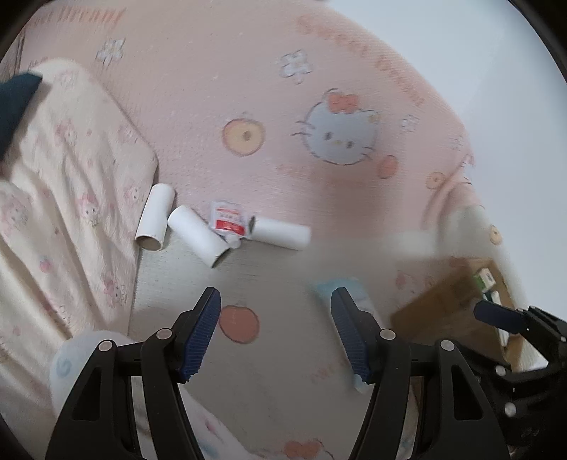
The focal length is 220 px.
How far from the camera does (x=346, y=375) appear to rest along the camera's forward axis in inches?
10.41

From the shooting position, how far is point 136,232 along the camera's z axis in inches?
10.01

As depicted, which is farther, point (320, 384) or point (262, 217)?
point (262, 217)

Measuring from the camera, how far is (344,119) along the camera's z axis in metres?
0.351

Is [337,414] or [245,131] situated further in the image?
[245,131]

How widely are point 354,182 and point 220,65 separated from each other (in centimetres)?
34.6

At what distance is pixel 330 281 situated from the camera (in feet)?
1.220

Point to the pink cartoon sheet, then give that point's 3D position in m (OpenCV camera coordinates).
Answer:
(248, 88), at (-0.052, -0.233, 0.288)

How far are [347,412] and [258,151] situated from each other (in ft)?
1.453

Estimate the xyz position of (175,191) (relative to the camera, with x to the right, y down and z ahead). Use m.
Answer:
(-0.179, -0.075, 0.337)

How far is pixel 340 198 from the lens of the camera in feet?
1.449

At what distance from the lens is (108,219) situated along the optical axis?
0.211 metres

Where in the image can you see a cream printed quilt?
[63,177]

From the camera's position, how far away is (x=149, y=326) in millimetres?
235

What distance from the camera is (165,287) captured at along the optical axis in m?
0.278

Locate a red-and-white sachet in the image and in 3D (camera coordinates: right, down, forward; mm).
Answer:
[229,221], at (-88, -24, 367)

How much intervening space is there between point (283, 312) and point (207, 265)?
0.436 ft

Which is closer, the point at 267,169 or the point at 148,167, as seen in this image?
the point at 148,167

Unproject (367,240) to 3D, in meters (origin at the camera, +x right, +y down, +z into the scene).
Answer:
(0.205, 0.013, 0.487)

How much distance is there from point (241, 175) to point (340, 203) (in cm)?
21.2
